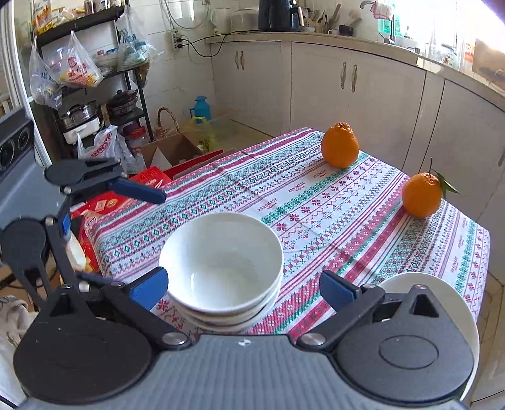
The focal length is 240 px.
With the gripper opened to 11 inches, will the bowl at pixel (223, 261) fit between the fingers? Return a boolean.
True
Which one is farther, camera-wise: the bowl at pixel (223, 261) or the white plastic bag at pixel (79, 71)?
white plastic bag
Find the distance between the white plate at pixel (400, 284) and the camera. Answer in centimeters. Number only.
22.5
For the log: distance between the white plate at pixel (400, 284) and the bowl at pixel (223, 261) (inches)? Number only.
8.2
